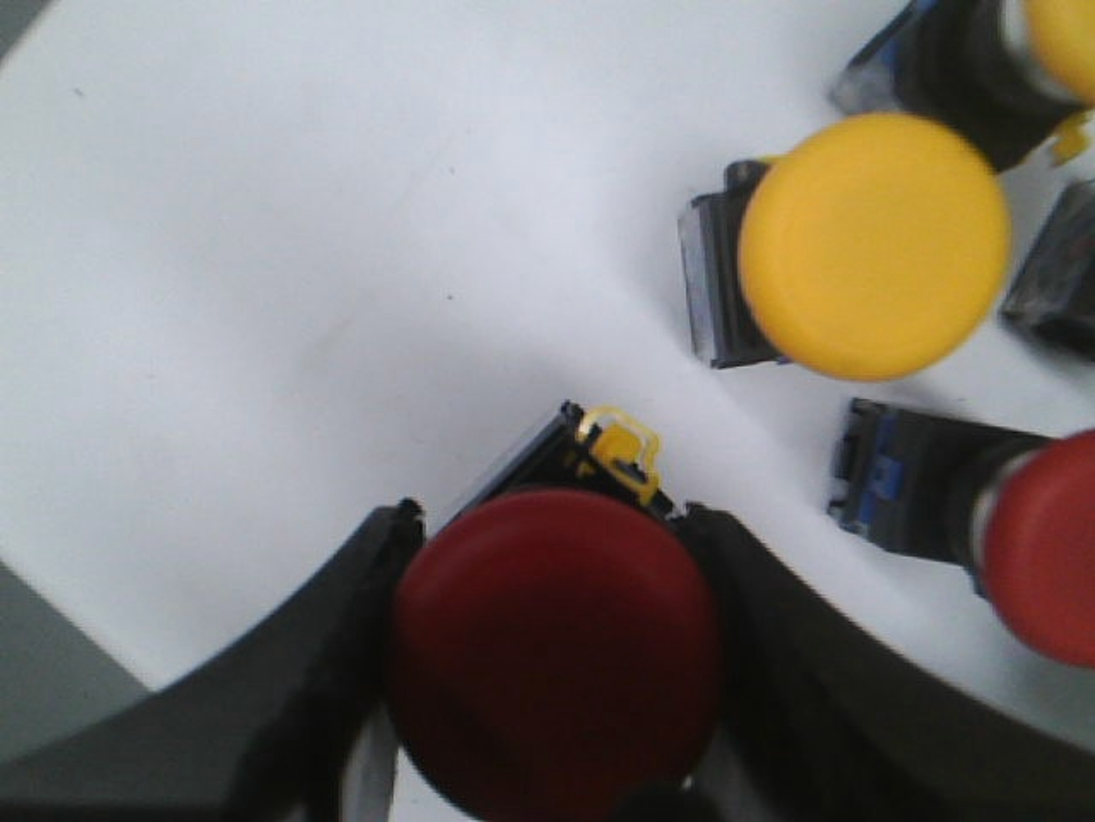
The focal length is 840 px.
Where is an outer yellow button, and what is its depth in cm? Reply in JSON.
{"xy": [876, 230], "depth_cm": 12.1}
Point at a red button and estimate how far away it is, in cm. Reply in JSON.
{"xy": [556, 660], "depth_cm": 9.5}
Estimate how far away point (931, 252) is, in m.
0.121
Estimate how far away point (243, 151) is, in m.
0.192
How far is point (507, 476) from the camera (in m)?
0.186
